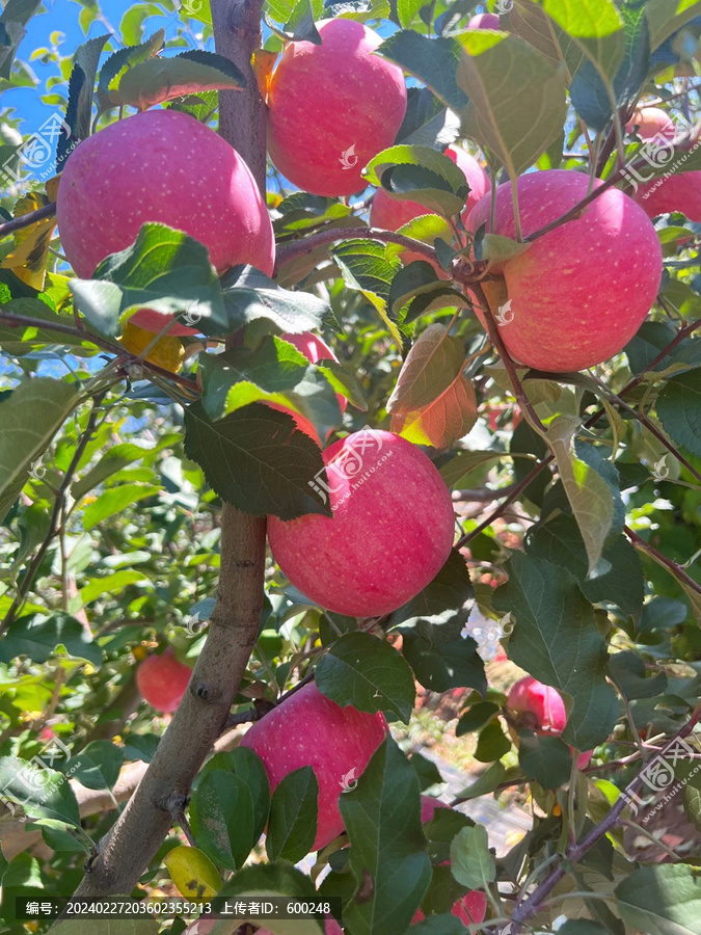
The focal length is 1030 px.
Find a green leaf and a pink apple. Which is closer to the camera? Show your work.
Green leaf: pixel (559, 644), depth ≈ 45.4 cm
Pink apple: pixel (162, 191), depth ≈ 38.6 cm
Compare the depths: 38.6 < 45.4
Closer to the camera: pink apple
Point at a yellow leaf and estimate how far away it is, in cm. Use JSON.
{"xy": [158, 351], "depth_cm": 43.9}
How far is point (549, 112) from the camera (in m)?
0.369
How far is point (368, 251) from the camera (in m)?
0.502
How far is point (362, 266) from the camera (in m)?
0.503
